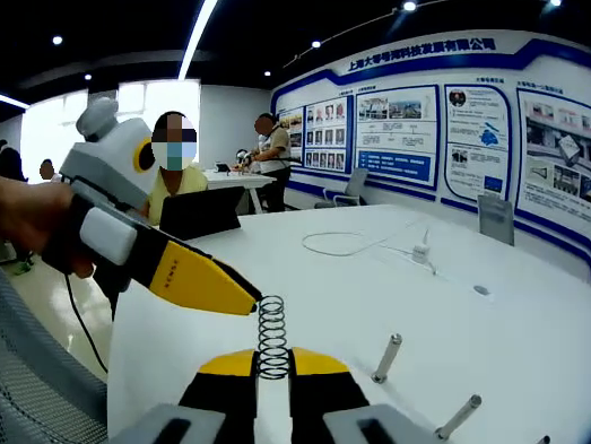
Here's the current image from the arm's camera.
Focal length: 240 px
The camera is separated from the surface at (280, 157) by 2.41 m.
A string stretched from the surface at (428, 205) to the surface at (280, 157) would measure 1.59 m.
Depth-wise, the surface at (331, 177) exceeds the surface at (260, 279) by 2.98 m.
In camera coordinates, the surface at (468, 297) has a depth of 0.34 m.
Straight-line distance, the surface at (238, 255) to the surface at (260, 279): 0.11 m.
